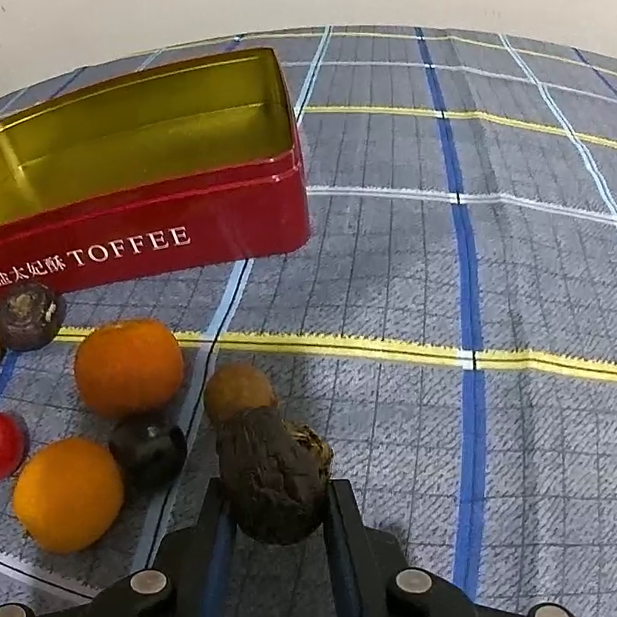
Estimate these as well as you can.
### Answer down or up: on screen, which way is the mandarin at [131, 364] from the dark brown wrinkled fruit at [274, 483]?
up

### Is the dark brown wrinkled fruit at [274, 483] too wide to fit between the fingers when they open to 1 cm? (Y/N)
Y

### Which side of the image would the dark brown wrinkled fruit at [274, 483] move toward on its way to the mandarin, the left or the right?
left

